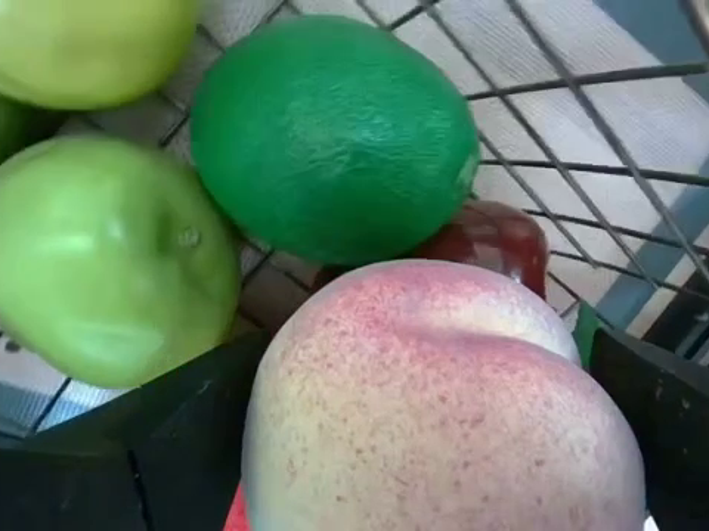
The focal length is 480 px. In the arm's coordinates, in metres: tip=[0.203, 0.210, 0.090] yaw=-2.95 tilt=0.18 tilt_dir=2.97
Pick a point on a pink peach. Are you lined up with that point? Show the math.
Pink peach: at (440, 406)
Going straight down, the gripper lands at: (369, 212)
Offset right in the image ≈ -0.008 m (measured parallel to the ground, though from here the point appears right of the landing spot)
Offset up in the image ≈ 0.015 m (measured parallel to the ground, though from here the point appears below the landing spot)
Image right, in the arm's axes = (cos(yaw), sin(yaw)) = (cos(-2.95), sin(-2.95)) = (-0.982, -0.190)
Image up, in the arm's axes = (-sin(yaw), cos(yaw)) = (0.190, -0.982)
Move = offset right × image right + offset up × image up = -0.008 × (-0.982, -0.190) + 0.015 × (0.190, -0.982) = (0.011, -0.013) m
Target = tip + move = (0.203, 0.210) + (0.011, -0.013) = (0.214, 0.197) m
Distance to move = √(0.011² + (-0.013)²) = 0.017 m
Lined up (within 0.02 m)? 0.017 < 0.02, so yes
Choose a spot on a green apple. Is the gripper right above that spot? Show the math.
Green apple: at (101, 258)
Going straight down, the gripper lands at: (369, 212)
Offset right in the image ≈ -0.082 m
Offset up in the image ≈ 0.012 m (measured parallel to the ground, though from here the point appears below the landing spot)
Image right, in the arm's axes = (cos(yaw), sin(yaw)) = (cos(-2.95), sin(-2.95)) = (-0.982, -0.190)
Image up, in the arm's axes = (-sin(yaw), cos(yaw)) = (0.190, -0.982)
Move = offset right × image right + offset up × image up = -0.082 × (-0.982, -0.190) + 0.012 × (0.190, -0.982) = (0.083, 0.004) m
Target = tip + move = (0.203, 0.210) + (0.083, 0.004) = (0.286, 0.214) m
Distance to move = √(0.083² + 0.004²) = 0.083 m
Lined up (within 0.02 m)? 0.083 ≥ 0.02, so no
